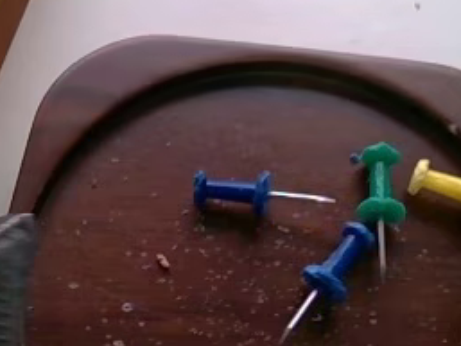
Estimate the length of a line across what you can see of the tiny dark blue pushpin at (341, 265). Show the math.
Physical size ≈ 2.0 cm
Edge pixels: (287, 324), (371, 233)
Size in pixels = sqrt((371 - 287)^2 + (324 - 233)^2) = 124 px
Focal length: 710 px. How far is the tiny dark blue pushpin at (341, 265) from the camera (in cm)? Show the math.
Distance from the camera = focal length * physical size / size in pixels = 710 * 2.0 / 124 = 11.5 cm
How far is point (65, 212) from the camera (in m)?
0.11
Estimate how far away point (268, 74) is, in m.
0.13
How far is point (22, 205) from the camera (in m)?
0.11
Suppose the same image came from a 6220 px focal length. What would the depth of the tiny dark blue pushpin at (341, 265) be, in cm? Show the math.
Distance from the camera = focal length * physical size / size in pixels = 6220 * 2.0 / 124 = 100.3 cm
